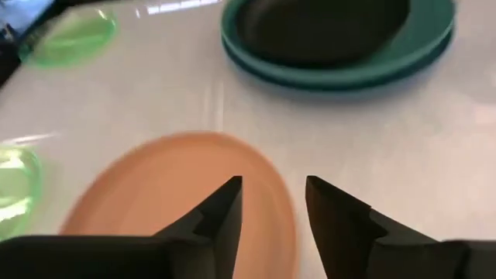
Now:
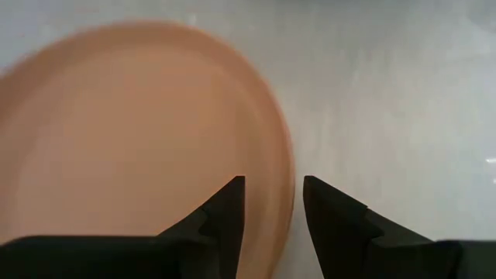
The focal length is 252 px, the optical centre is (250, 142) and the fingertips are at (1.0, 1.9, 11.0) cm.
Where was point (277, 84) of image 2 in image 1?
[291, 172]
